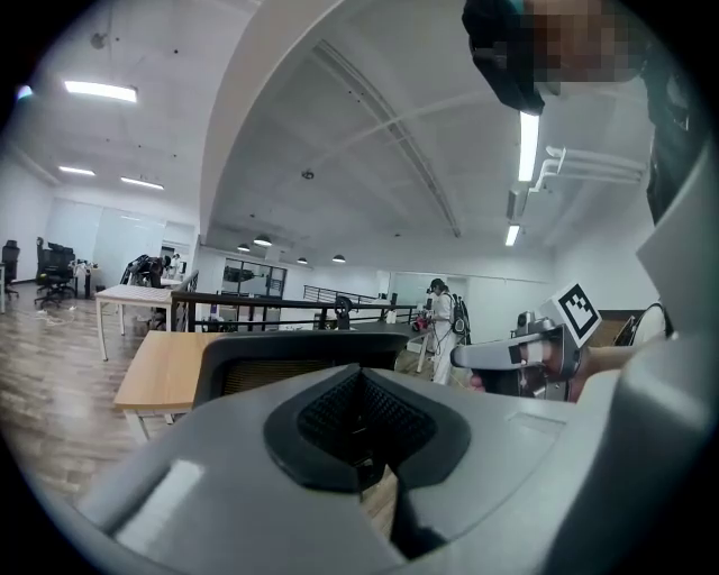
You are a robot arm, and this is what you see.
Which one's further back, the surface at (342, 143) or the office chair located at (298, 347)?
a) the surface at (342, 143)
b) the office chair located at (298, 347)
a) the surface at (342, 143)

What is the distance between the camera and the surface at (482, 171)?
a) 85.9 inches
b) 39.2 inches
a) 85.9 inches

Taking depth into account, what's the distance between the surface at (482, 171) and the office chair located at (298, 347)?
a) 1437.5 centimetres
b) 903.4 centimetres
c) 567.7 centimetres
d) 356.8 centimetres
d) 356.8 centimetres

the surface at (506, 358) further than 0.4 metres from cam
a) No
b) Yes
a) No

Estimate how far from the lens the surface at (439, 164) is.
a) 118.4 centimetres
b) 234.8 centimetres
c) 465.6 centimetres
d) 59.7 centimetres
b) 234.8 centimetres

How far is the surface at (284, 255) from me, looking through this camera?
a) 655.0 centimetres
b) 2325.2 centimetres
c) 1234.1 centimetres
a) 655.0 centimetres

